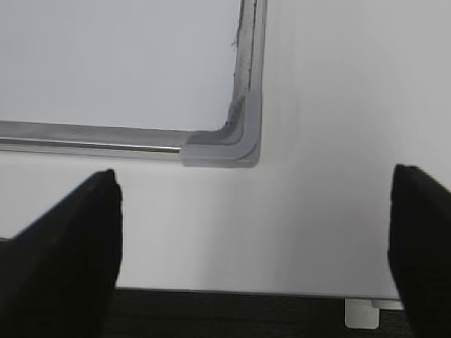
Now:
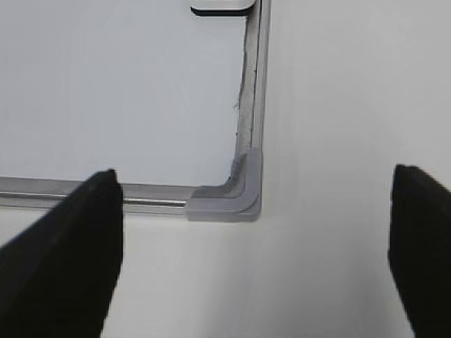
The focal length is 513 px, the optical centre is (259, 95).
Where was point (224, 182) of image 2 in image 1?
[222, 127]
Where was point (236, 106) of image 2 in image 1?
[234, 44]
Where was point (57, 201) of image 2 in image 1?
[46, 145]
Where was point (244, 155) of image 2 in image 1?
[243, 99]
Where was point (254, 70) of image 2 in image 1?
[253, 4]
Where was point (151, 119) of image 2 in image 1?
[143, 57]
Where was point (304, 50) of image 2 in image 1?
out of view
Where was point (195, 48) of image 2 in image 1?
out of view
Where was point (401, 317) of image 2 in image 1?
hidden
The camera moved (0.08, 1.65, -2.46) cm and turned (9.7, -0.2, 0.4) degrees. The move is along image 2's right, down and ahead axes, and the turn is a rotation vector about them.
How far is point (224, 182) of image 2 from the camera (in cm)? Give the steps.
Same point in image 1: (222, 127)
Lens distortion: small
Corrected for the turn = (222, 127) rotated by (-9.7, 0.2, -0.4) degrees = (223, 216)
Shift in y = 216 - 182 = 34 px
Pixels from centre = 216 - 95 = 121 px
Depth = (focal length * move down - pixels from centre * move ahead) / shift = (513 * 1.65 - 121 * (-2.46)) / 34 = (846.45 - (-297.66)) / 34 = 1144.11 / 34 = 33.7 cm
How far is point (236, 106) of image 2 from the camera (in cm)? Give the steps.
Same point in image 1: (234, 44)
Lens distortion: small
Corrected for the turn = (234, 44) rotated by (-9.7, 0.2, -0.4) degrees = (236, 131)
Shift in y = 131 - 106 = 25 px
Pixels from centre = 131 - 95 = 36 px
Depth = (focal length * move down - pixels from centre * move ahead) / shift = (513 * 1.65 - 36 * (-2.46)) / 25 = (846.45 - (-88.56)) / 25 = 935.01 / 25 = 37.4 cm
